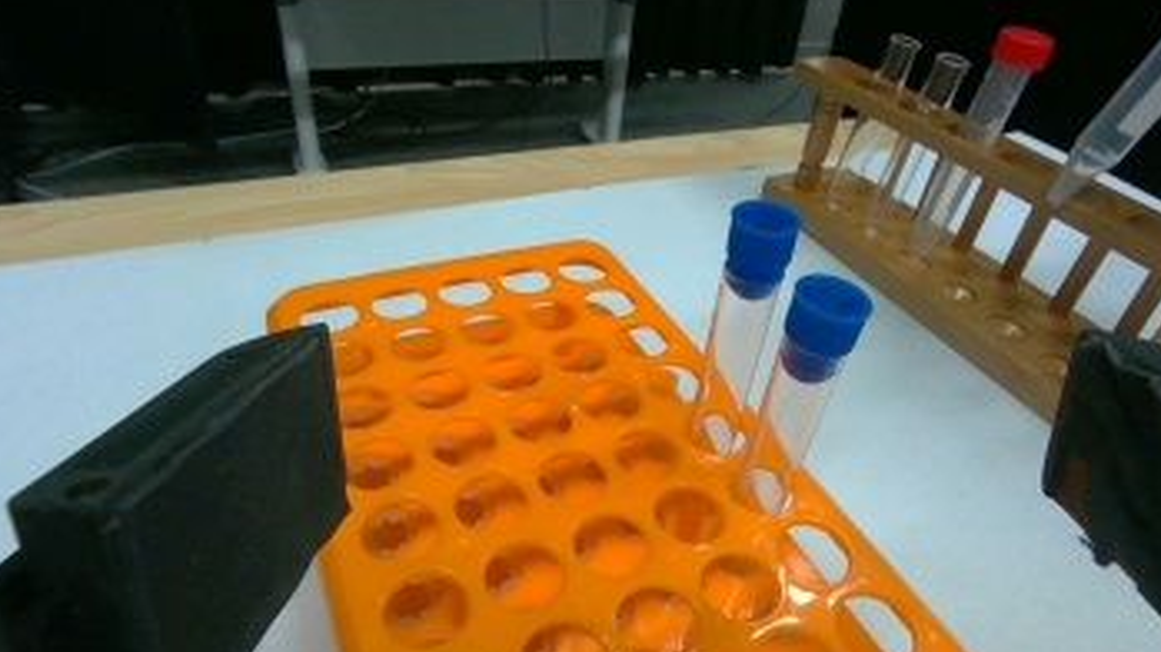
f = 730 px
(1) Scanning sideways across the image, starting from which edge, right or left, would the red cap at x=1022, y=48 turn up later?
1: left 2: right
Solution: 1
(2) Switching this landscape shot to portrait by rotating it 90 degrees to the right, is the blue-capped tube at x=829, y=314 above or below the red cap at x=1022, y=48?
1: above 2: below
Solution: 1
(3) After exchanging the positions of the red cap at x=1022, y=48 and the blue-capped tube, would the camera see the blue-capped tube as the nearer of the two?
1: yes 2: no
Solution: 2
(4) Is `depth(the blue cap at x=763, y=227) - depth(the red cap at x=1022, y=48)` negative or positive?
1: negative 2: positive
Solution: 1
(5) Is the horizontal gap from the blue-capped tube to the left edge bigger than half the image width?
1: no 2: yes
Solution: 2
